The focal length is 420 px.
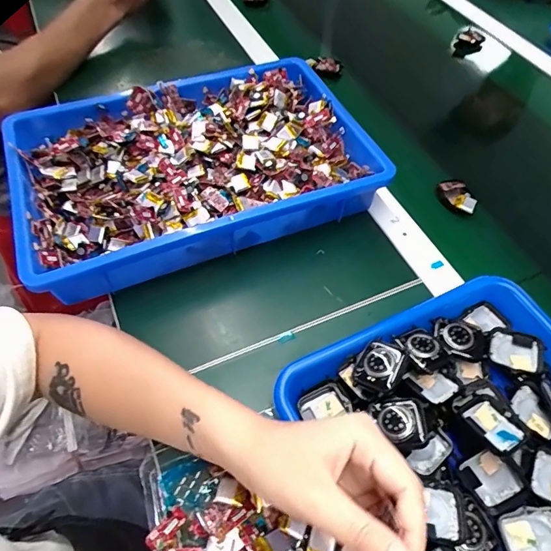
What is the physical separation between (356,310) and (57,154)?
382 mm

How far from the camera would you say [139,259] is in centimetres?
37.8

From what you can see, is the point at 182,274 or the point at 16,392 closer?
the point at 16,392

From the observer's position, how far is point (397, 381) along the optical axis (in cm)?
31.6

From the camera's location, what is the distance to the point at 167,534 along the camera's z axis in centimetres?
28.7

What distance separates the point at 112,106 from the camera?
517 mm

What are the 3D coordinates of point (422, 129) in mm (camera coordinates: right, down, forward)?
(515, -512, 1472)

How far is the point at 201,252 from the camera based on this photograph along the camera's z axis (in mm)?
425

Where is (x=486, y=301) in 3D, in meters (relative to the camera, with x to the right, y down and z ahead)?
(0.192, 0.024, 0.380)

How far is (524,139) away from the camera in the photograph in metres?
1.397

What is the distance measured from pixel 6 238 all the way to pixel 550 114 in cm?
157.7

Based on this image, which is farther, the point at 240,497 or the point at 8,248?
the point at 8,248

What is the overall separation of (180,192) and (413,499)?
33.9 centimetres

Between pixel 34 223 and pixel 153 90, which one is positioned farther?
pixel 153 90

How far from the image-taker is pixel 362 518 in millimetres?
206

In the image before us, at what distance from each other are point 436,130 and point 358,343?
1354mm

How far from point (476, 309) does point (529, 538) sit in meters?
0.179

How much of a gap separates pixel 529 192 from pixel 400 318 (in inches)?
54.40

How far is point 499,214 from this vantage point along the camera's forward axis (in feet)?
5.007

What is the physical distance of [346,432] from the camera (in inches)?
9.33

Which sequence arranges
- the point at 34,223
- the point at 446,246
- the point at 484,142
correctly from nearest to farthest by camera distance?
the point at 34,223 → the point at 484,142 → the point at 446,246

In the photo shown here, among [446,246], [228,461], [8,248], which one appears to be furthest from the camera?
[446,246]

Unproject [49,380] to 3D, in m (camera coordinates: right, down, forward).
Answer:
(-0.172, 0.080, 0.321)
